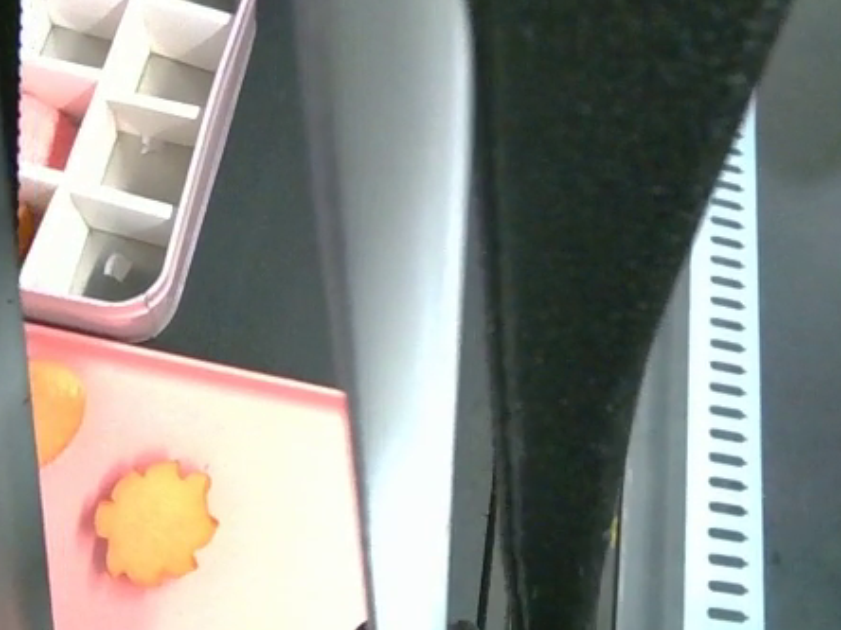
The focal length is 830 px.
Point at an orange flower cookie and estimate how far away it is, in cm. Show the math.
Position in the image: (154, 521)
Edge pixels: (142, 471), (174, 578)
Size in the image = √((174 − 142)² + (578 − 471)²) = 112 px
Physical size ≈ 4.1 cm
Depth = focal length × physical size / size in the image = 830 × 4.1 / 112 = 30.4 cm
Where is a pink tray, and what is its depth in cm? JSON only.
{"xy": [269, 604], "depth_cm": 31.5}
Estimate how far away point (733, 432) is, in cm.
39.0
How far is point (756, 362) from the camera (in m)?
0.407
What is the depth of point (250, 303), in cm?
36.1
